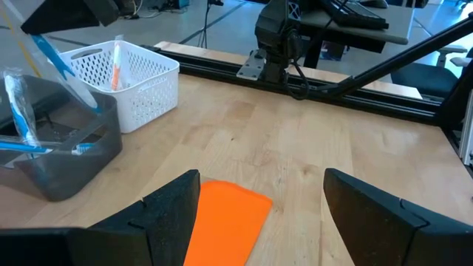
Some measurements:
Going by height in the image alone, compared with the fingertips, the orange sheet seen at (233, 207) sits lower.
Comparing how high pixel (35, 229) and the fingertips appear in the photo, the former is lower.
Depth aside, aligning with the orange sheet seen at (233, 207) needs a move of 1.6 centimetres left and 13.4 centimetres down.
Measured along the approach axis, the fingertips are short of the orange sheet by 15.7 centimetres.
